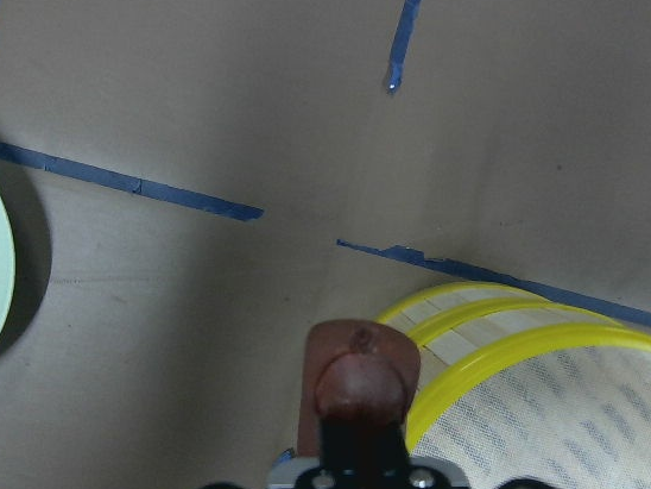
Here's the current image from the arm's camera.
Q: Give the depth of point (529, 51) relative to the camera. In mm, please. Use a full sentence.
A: From the lens, point (529, 51) is about 366 mm away.
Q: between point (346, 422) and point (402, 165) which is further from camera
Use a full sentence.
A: Between point (346, 422) and point (402, 165), the one lying at greater depth is point (402, 165).
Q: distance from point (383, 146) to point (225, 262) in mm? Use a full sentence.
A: Point (383, 146) and point (225, 262) are 127 mm apart.
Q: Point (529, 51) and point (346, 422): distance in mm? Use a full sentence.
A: Point (529, 51) and point (346, 422) sit about 309 mm from each other.
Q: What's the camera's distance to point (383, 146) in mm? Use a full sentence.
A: Along the camera's viewing axis, point (383, 146) is 360 mm out.
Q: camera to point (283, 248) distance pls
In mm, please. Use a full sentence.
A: Point (283, 248) sits 359 mm from the camera.
